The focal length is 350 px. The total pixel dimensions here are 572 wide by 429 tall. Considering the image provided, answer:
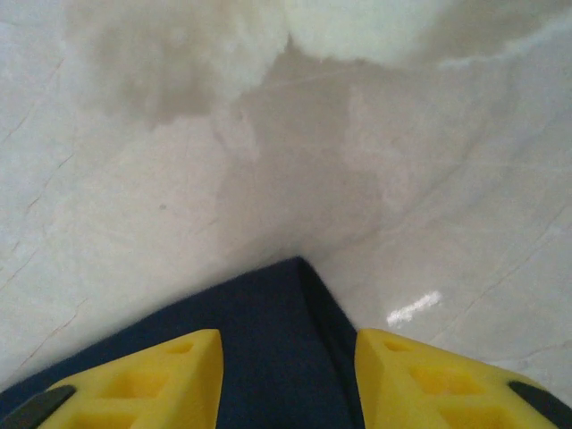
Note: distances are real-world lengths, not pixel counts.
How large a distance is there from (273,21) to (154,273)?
0.095m

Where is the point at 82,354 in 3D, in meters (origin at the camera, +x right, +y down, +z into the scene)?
(-0.081, 0.056, 0.141)

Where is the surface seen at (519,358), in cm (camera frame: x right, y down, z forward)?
(9.2, 5.5, 13.4)

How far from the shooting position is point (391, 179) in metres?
0.115

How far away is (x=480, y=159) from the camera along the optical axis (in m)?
0.112

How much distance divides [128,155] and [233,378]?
0.092 m

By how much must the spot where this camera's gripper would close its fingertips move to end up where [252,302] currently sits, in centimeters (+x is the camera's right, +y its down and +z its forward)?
(-1.2, -0.3, 3.8)

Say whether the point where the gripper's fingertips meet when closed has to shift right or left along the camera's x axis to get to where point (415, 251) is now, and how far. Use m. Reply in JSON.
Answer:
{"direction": "right", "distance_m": 0.045}

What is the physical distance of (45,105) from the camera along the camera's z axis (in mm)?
113

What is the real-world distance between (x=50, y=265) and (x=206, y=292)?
60mm

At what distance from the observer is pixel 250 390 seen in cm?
13.8

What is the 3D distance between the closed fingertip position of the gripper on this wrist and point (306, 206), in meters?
0.047

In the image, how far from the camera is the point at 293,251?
125 millimetres

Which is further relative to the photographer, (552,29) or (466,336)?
(466,336)

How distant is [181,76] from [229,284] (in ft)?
0.239

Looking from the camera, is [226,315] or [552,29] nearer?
[552,29]

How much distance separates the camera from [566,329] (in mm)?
129

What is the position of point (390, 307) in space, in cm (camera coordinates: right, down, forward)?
(4.0, 3.4, 13.0)

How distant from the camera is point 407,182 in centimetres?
11.6

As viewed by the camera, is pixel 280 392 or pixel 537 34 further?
pixel 280 392

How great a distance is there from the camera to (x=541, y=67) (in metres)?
0.103

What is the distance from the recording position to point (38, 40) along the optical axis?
0.107 metres

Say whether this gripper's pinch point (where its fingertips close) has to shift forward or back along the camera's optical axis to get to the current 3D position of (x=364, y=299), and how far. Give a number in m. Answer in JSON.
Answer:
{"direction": "forward", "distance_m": 0.037}

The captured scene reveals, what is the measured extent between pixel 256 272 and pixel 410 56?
0.086 metres
